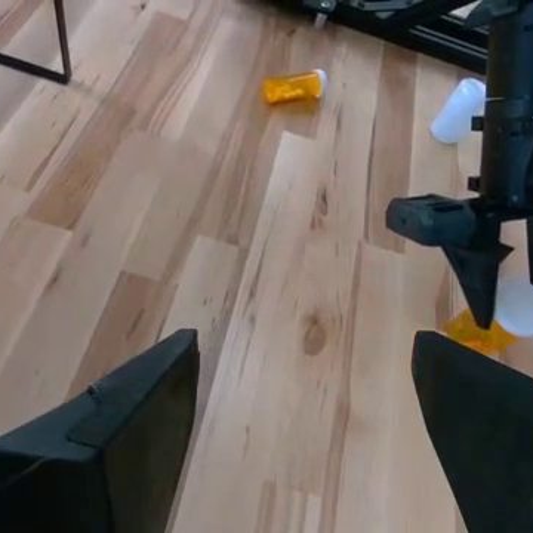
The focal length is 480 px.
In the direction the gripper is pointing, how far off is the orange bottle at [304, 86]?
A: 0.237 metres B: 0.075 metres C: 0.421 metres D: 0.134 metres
C
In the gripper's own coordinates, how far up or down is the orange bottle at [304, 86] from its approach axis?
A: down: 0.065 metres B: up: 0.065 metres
B
